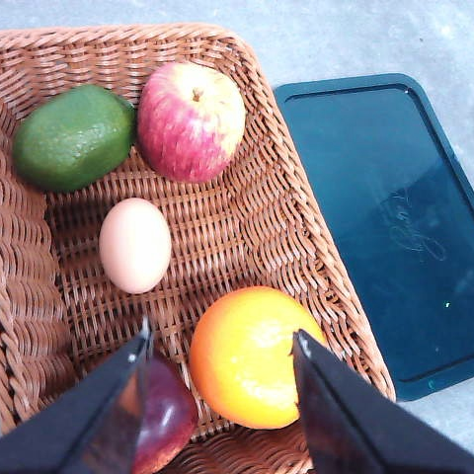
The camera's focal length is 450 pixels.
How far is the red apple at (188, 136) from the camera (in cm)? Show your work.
Real size ≈ 7.5 cm
Edge pixels: (184, 181), (197, 65)
Size in pixels = √((197 − 184)² + (181 − 65)²) = 117 px
Distance from the camera = focal length × real size ÷ size in pixels = 450 × 7.5 ÷ 117 = 28.8 cm
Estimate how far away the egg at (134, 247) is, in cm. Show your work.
Real size ≈ 5.9 cm
Edge pixels: (134, 197), (134, 293)
Size in pixels = 293 − 197 = 96 px
Distance from the camera = focal length × real size ÷ size in pixels = 450 × 5.9 ÷ 96 = 27.7 cm
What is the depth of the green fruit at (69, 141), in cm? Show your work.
Real size ≈ 8.3 cm
Edge pixels: (19, 173), (131, 103)
Size in pixels = √((131 − 19)² + (173 − 103)²) = 132 px
Distance from the camera = focal length × real size ÷ size in pixels = 450 × 8.3 ÷ 132 = 28.3 cm
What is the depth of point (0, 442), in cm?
7.5
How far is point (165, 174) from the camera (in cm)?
30.4
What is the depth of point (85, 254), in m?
0.295
